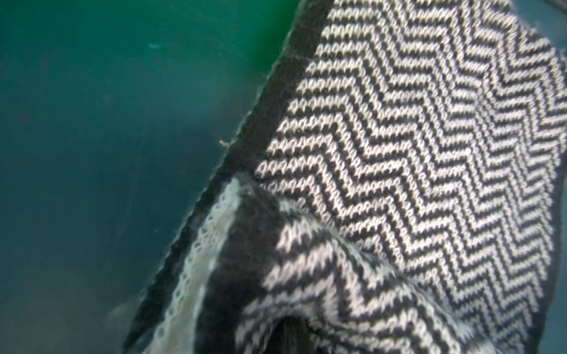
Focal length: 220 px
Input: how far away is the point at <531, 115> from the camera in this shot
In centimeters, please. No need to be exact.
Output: Approximately 14 centimeters.
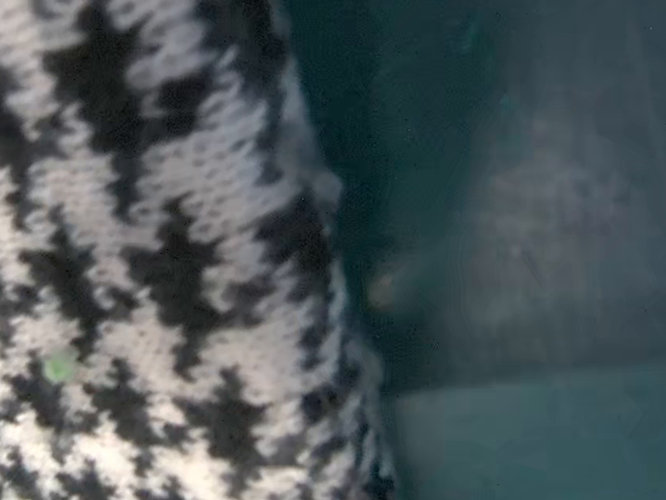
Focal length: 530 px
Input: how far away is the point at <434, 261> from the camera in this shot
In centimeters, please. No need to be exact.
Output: Approximately 10 centimeters.
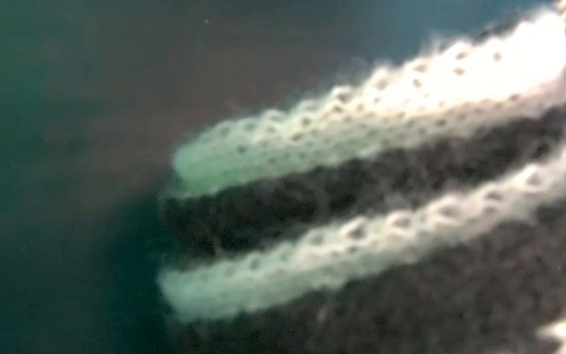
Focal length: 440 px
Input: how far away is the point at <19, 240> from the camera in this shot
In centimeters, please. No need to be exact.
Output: Approximately 10 centimeters.
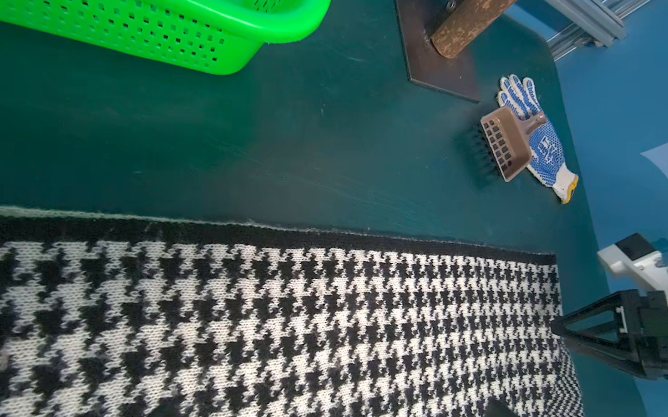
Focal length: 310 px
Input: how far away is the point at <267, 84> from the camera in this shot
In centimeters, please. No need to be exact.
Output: Approximately 28 centimeters.
